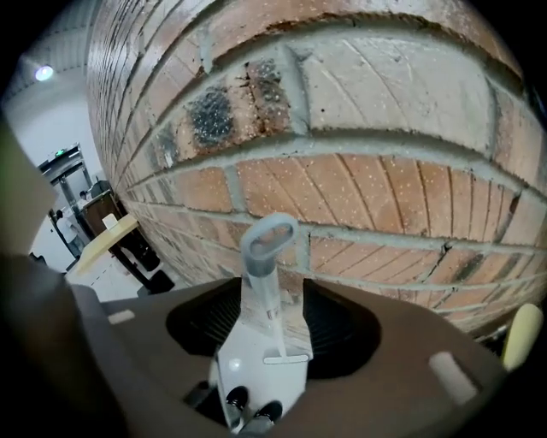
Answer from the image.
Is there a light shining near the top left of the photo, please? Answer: Yes, there is.
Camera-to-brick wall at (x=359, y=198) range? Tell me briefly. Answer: Close to 7.0 cm.
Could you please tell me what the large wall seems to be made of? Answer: It seems to be made of bricks with mortar between them.
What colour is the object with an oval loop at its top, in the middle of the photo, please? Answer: It is a translucent whitish grey.
